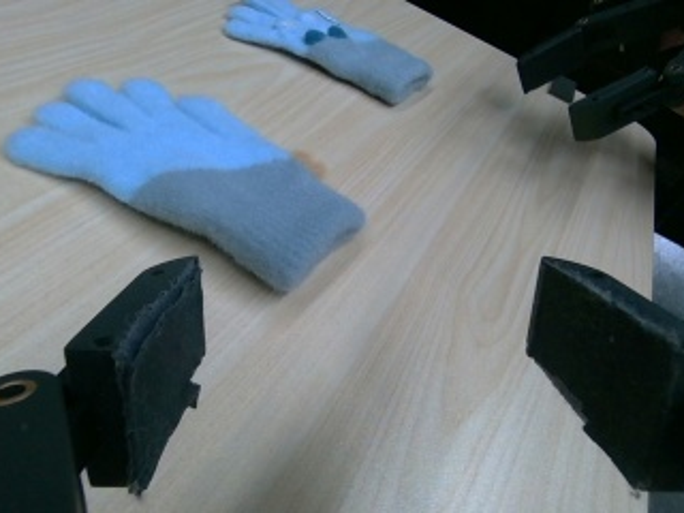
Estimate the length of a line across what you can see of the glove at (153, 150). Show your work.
True span ≈ 13.1 cm
Opposite edges: (53, 102), (340, 241)
Span in pixels = √((340 − 53)² + (241 − 102)²) = 319 px
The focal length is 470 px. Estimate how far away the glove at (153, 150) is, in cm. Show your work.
Distance = focal length × true span ÷ span in pixels = 470 × 13.1 ÷ 319 = 19.3 cm
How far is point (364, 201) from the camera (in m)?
0.21
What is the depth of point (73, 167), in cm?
16.9
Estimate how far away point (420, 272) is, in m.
0.19
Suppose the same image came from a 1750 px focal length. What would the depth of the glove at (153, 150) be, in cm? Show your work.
Distance = focal length × true span ÷ span in pixels = 1750 × 13.1 ÷ 319 = 71.9 cm
